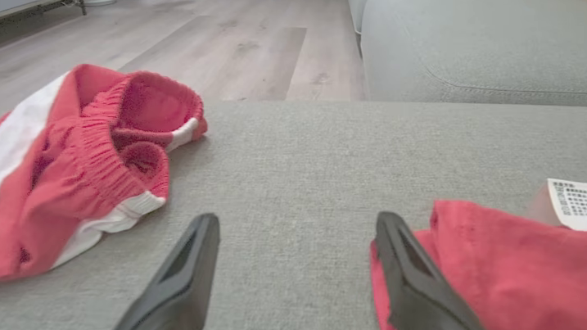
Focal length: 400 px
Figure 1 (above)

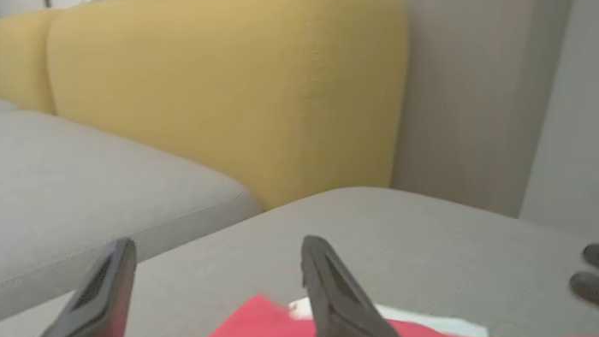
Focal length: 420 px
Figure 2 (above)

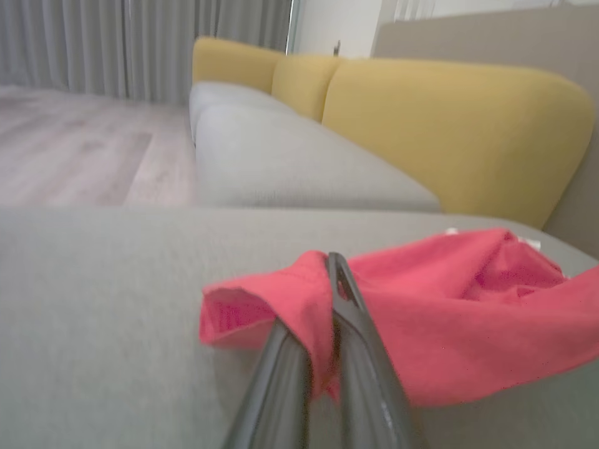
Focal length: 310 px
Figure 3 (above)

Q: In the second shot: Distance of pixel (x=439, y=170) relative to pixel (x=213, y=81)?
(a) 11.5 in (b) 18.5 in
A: b
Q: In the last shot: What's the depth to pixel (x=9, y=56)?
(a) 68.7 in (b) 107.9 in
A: b
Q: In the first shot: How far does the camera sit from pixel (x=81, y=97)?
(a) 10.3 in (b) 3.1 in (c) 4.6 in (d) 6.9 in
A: a
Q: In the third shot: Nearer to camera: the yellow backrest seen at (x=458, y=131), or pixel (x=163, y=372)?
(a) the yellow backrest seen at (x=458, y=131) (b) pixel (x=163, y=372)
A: b
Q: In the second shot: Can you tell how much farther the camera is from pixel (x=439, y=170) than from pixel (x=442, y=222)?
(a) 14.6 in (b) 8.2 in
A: a
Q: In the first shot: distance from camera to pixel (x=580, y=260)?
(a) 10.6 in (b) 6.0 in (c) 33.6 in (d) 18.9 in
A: b
